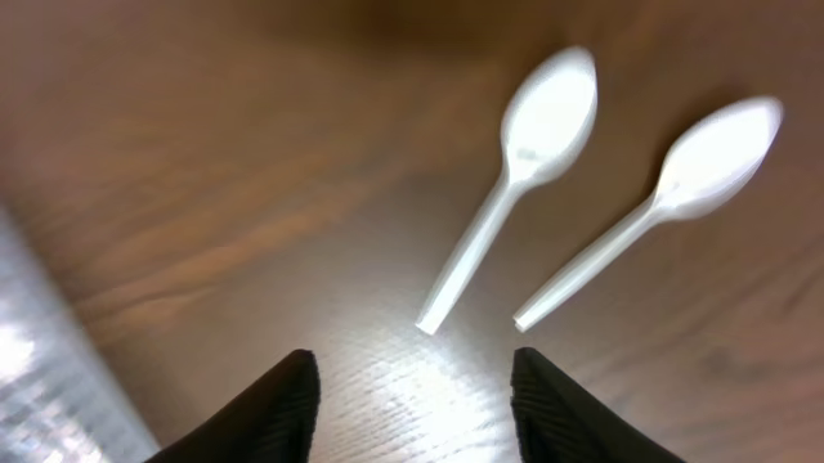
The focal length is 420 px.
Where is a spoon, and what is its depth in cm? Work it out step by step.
Location: (716, 153)
Endpoints: (516, 324), (780, 104)
Size in pixels = √((780 - 516)² + (324 - 104)²) = 344 px
Physical size ≈ 18.6 cm
Distance from the camera = focal length · physical size / size in pixels = 420 · 18.6 / 344 = 22.7 cm
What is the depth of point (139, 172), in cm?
23.6
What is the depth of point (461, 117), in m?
0.23
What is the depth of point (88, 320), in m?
0.25
